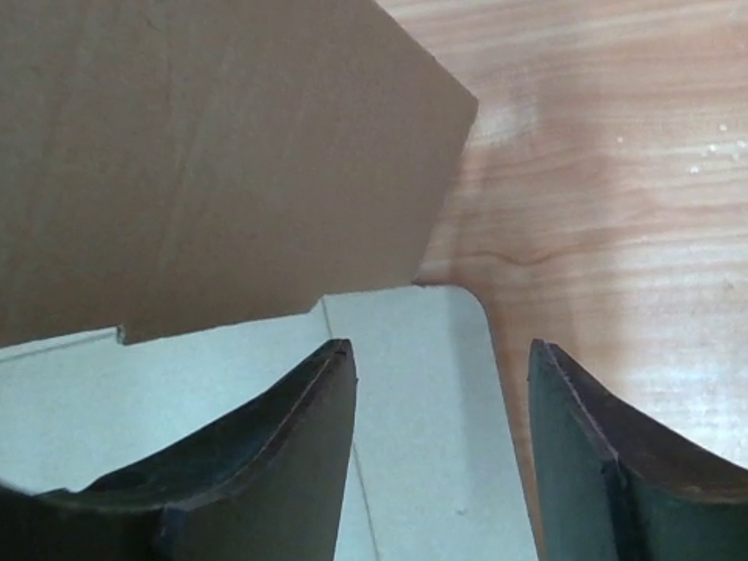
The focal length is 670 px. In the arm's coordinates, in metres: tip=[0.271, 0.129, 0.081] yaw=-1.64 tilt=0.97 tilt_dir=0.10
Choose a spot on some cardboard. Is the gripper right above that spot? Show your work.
Cardboard: at (130, 129)
Spot straight below the gripper: (474, 351)
Gap right in the picture ~ -0.016 m
Gap up in the picture ~ 0.033 m
Picture right, in the arm's axes = (cos(yaw), sin(yaw)) = (cos(-1.64), sin(-1.64)) = (-0.069, -0.998)
Picture up, in the arm's axes = (-sin(yaw), cos(yaw)) = (0.998, -0.069)
Move = gap right * picture right + gap up * picture up = -0.016 * (-0.069, -0.998) + 0.033 * (0.998, -0.069) = (0.034, 0.014) m
Goal = tip + move = (0.271, 0.129) + (0.034, 0.014) = (0.305, 0.143) m
Distance to move = sqrt(0.034**2 + 0.014**2) = 0.037 m
Lined up (within 0.02 m)? 0.037 >= 0.02, so no
